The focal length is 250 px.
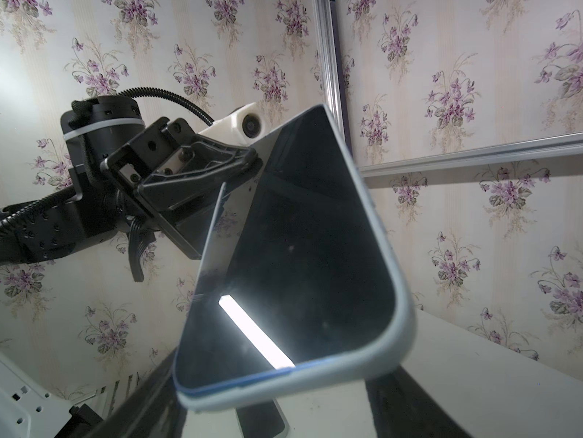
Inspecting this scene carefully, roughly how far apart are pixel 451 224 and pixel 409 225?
0.388 feet

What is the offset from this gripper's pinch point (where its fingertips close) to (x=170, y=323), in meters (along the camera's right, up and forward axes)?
(-0.326, -0.219, 0.563)

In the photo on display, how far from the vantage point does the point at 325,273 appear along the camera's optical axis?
0.223ft

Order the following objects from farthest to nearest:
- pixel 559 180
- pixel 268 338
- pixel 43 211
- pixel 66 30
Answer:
pixel 66 30 → pixel 559 180 → pixel 43 211 → pixel 268 338

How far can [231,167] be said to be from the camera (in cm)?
14.8

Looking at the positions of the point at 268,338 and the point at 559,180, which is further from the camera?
the point at 559,180

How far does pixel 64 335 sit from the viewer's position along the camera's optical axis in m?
0.546

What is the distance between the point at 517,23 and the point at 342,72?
46.9 cm

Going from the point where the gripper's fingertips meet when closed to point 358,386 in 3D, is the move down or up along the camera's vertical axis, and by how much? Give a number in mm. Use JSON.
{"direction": "down", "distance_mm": 260}

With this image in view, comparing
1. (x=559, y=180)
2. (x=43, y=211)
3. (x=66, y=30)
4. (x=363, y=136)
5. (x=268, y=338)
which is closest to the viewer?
(x=268, y=338)

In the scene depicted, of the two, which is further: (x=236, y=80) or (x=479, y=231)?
(x=236, y=80)

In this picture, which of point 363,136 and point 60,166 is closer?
point 60,166

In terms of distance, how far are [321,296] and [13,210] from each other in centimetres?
32.4

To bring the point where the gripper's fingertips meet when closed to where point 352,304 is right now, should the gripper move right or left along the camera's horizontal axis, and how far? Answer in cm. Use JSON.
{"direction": "right", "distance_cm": 2.1}

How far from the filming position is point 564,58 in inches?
17.53

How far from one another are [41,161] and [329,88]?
80.8 centimetres

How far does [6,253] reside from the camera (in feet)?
0.738

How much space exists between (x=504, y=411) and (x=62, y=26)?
1092mm

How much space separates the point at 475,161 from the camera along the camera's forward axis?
519mm

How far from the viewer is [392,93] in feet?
2.412

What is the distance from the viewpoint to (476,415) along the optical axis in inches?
16.42

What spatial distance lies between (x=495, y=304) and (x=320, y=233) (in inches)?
27.31

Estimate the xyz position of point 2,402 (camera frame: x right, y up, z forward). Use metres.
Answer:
(-0.342, -0.203, 0.272)

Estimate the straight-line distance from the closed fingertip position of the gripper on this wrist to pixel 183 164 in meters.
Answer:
0.145

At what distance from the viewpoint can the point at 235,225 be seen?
4.43 inches

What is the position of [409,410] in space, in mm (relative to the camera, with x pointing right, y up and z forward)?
(30, -47, 66)

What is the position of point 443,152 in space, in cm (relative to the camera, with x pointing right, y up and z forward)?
(38.1, 15.8, 64.5)
